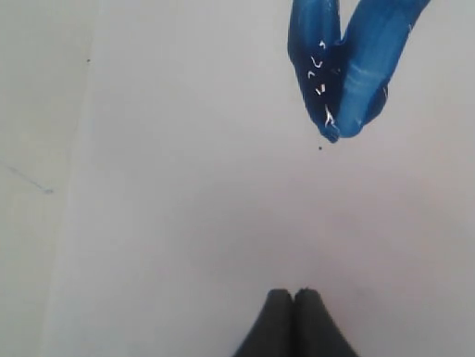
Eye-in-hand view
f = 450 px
If the gripper moves 0.2 m in the direction it points, is it still short of the stroke, or not?
No.
Which way should I jog the tool to line it up with the stroke, left or right?
Right.
